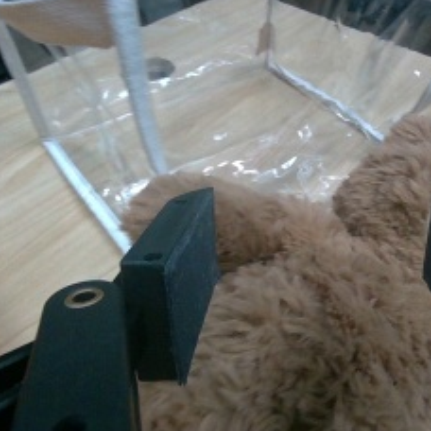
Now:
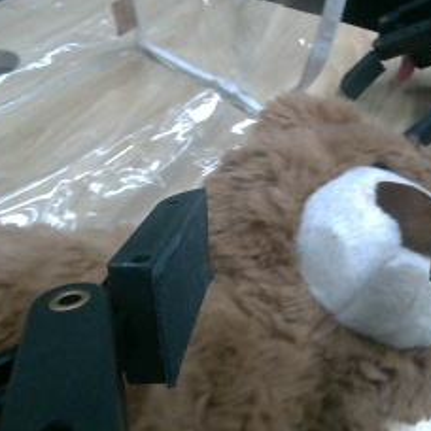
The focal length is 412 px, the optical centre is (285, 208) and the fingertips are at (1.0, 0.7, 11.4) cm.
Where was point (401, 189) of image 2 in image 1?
out of view
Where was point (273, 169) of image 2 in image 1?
[412, 168]
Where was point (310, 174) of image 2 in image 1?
out of view
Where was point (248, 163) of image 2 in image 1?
[389, 163]
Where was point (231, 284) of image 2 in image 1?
[376, 245]
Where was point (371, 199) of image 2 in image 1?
out of view
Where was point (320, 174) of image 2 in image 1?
out of view
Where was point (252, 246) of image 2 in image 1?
[393, 220]
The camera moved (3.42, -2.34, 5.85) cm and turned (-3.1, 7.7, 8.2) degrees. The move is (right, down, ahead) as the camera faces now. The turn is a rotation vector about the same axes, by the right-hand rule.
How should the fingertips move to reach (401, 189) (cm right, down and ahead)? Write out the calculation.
In image 1: out of view, so can't triangulate
Depth ≈ 14.9 cm
Right of the camera = (x − centre x) × depth ÷ focal length = (401 − 285) × 14.9 ÷ 412 = 4.2 cm
Down from the camera = (y − centre y) × depth ÷ focal length = (189 − 208) × 14.9 ÷ 412 = -0.7 cm
Offset = (right, down, depth) − fingertips = (4.2, -0.7, 14.9) − (1.0, 0.7, 11.4) = (3.2, -1.4, 3.5) cm
Between the fingers? no
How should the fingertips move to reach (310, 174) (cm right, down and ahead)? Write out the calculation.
In image 1: out of view, so can't triangulate
Depth ≈ 16.0 cm
Right of the camera = (x − centre x) × depth ÷ focal length = (310 − 285) × 16.0 ÷ 412 = 1.0 cm
Down from the camera = (y − centre y) × depth ÷ focal length = (174 − 208) × 16.0 ÷ 412 = -1.3 cm
Offset = (right, down, depth) − fingertips = (1.0, -1.3, 16.0) − (1.0, 0.7, 11.4) = (0.0, -2.0, 4.6) cm
Between the fingers? no
